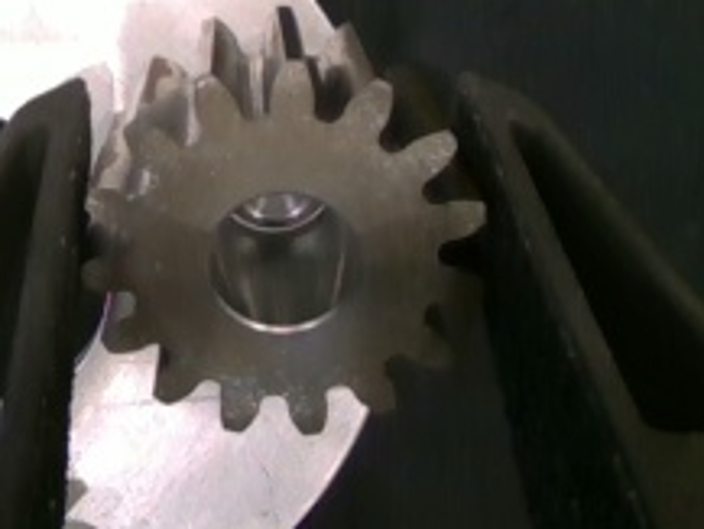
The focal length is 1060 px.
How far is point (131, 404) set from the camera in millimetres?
164

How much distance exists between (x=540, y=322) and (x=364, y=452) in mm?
89

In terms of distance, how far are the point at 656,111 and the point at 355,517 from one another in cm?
8.1

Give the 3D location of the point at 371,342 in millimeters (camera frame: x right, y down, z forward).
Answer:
(1, 8, 109)

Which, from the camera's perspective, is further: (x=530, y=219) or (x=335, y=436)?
(x=335, y=436)

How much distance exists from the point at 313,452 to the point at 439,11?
0.070m

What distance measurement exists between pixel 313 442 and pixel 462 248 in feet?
0.221

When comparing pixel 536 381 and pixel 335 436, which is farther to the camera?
pixel 335 436

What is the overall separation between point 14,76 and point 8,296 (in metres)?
0.066

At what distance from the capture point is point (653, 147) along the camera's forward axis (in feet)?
0.546

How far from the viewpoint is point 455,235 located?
107 mm

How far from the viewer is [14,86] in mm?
147

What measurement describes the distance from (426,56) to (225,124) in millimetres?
66

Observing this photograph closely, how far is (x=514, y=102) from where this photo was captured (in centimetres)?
11.2

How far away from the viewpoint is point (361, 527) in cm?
18.3

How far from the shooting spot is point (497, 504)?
18.3 centimetres

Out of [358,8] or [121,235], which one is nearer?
[121,235]

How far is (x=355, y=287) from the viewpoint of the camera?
0.352ft

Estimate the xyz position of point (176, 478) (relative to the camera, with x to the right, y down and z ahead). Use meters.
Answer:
(-0.028, 0.034, 0.169)

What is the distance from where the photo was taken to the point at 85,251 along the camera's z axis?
0.106m

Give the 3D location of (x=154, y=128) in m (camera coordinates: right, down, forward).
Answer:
(-0.019, -0.013, 0.099)
